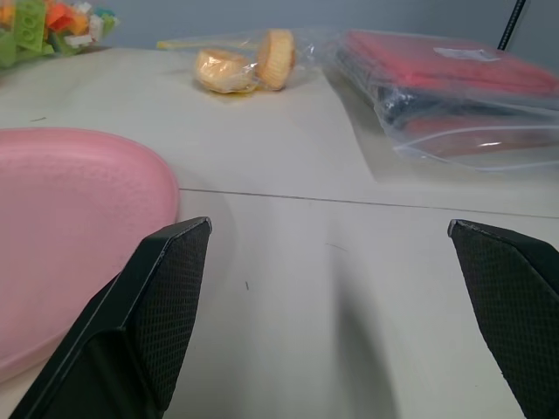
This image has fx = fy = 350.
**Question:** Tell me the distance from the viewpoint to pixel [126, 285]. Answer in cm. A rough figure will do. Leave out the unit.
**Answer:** 6

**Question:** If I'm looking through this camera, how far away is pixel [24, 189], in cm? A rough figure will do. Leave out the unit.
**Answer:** 21

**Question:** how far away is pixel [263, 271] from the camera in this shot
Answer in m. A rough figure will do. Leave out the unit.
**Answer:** 0.18

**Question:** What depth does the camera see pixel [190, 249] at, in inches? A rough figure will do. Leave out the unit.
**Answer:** 3

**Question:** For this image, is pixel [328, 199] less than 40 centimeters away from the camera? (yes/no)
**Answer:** yes

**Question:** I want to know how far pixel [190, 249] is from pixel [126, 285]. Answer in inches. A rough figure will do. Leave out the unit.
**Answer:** 1

